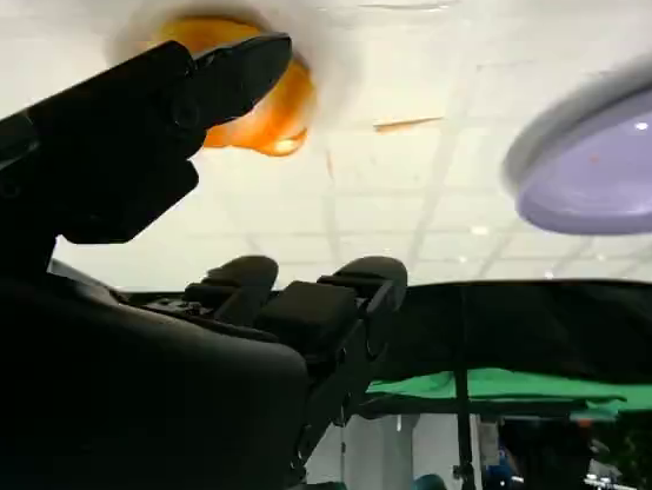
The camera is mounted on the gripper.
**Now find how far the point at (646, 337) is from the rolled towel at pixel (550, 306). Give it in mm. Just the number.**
rolled towel not visible

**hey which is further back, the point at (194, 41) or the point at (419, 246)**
point at (419, 246)

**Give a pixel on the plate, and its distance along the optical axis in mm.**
(612, 166), 329 mm

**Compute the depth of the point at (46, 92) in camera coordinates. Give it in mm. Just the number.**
263

